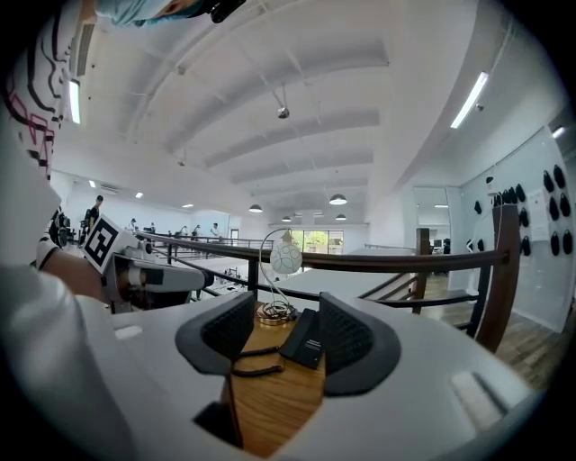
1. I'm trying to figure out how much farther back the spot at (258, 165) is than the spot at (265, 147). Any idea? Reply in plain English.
The depth of the spot at (258, 165) minus the depth of the spot at (265, 147) comes out to 1.0 meters.
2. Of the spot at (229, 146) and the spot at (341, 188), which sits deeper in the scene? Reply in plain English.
In terms of distance to the camera, between the spot at (229, 146) and the spot at (341, 188) the larger belongs to the spot at (341, 188).
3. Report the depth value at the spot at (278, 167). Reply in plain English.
The estimated depth of the spot at (278, 167) from the camera is 5.1 meters.
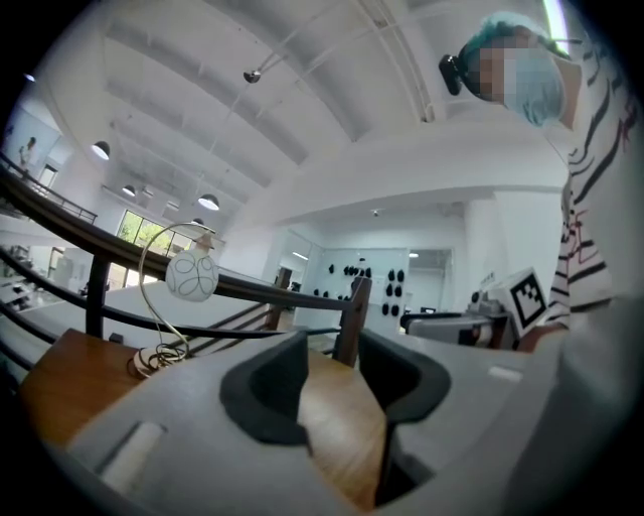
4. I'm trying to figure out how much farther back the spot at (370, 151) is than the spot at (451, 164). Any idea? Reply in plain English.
The depth of the spot at (370, 151) minus the depth of the spot at (451, 164) comes out to 0.9 meters.
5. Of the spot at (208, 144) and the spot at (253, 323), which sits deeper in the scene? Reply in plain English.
In terms of distance to the camera, between the spot at (208, 144) and the spot at (253, 323) the larger belongs to the spot at (208, 144).
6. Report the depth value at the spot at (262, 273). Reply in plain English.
The estimated depth of the spot at (262, 273) from the camera is 3.3 meters.
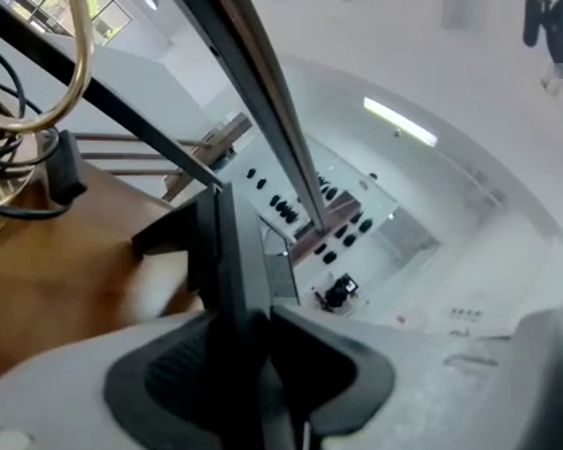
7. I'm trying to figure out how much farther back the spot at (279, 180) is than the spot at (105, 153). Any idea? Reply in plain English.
The depth of the spot at (279, 180) minus the depth of the spot at (105, 153) comes out to 2.9 meters.
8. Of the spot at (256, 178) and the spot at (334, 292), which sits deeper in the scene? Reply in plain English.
In terms of distance to the camera, between the spot at (256, 178) and the spot at (334, 292) the larger belongs to the spot at (334, 292).
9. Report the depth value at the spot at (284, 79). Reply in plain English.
The estimated depth of the spot at (284, 79) from the camera is 0.3 meters.
